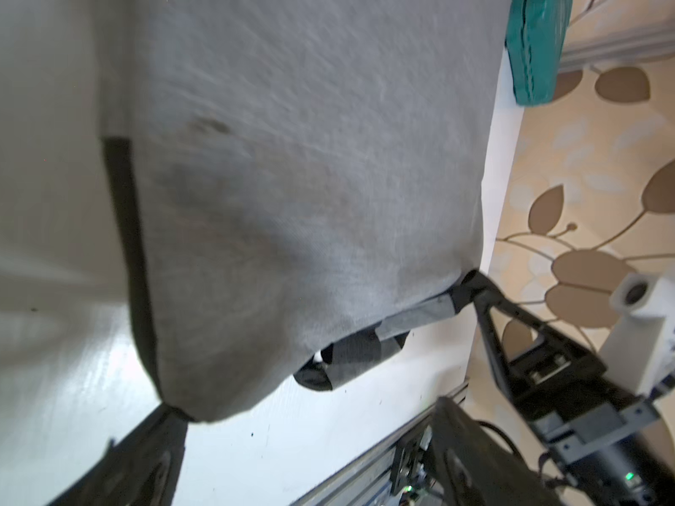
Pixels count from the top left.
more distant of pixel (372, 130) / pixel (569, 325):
pixel (569, 325)
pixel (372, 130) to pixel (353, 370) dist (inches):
6.1
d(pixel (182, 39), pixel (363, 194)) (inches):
3.3
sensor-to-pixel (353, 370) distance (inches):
8.2
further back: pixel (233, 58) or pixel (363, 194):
pixel (363, 194)
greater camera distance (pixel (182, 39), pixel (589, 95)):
pixel (589, 95)
